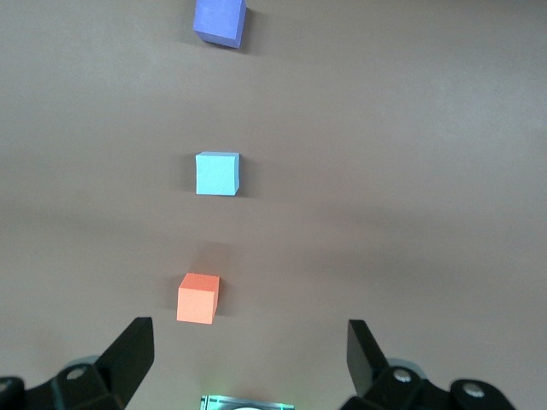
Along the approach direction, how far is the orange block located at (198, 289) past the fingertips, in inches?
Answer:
14.9 inches
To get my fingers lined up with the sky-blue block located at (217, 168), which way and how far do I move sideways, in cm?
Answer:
left: 7.2 centimeters
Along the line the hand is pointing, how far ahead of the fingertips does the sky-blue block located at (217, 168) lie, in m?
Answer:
0.341 meters
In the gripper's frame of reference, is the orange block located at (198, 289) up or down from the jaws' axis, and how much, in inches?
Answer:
down: 4.9 inches
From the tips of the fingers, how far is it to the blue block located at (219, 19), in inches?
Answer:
16.8 inches
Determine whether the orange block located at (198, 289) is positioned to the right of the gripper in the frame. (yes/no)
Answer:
no
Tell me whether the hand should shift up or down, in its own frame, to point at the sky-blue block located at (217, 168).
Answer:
up
